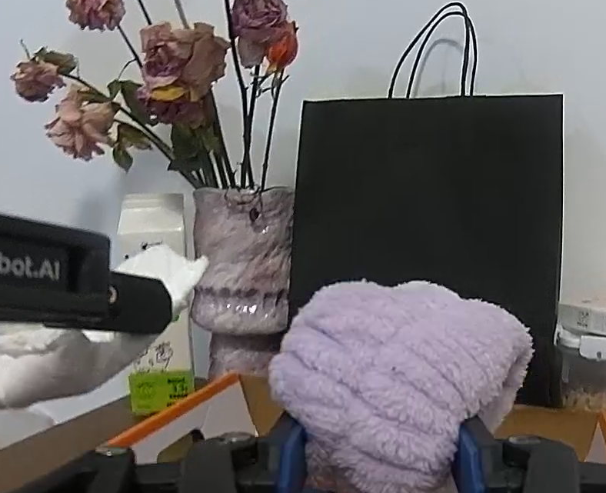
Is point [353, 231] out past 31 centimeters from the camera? yep
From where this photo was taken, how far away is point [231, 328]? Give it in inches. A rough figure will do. 23 inches
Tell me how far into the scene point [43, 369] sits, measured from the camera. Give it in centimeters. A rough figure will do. 17 centimeters
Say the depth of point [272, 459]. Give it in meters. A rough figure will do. 0.11 meters
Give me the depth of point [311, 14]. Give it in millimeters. 659 millimeters
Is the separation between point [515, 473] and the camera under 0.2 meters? yep
